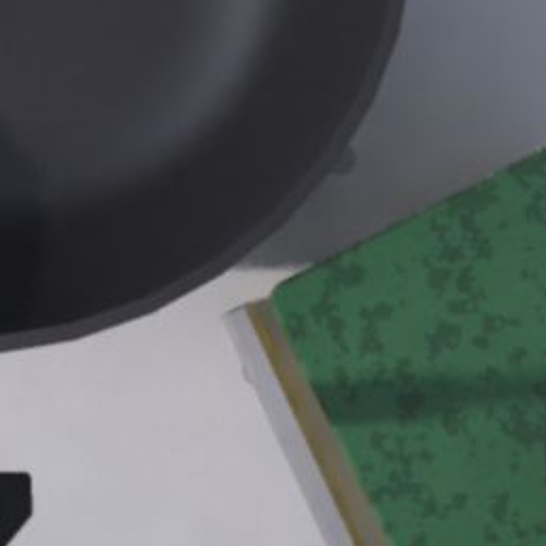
At what distance from the camera does point column 226, row 200 appear in millimeters? About 182 millimeters.
Depth reading at point column 304, row 306 in millimeters? The depth is 177 millimeters.
Is the distance from the camera to point column 154, row 302 smaller than the distance from the camera to point column 232, row 430? Write 1 for yes and 0 for no. 1
Not the pixel distance, the real one: how far is point column 366, row 39 from point column 304, row 306 in millimeters? It's about 52 millimeters.
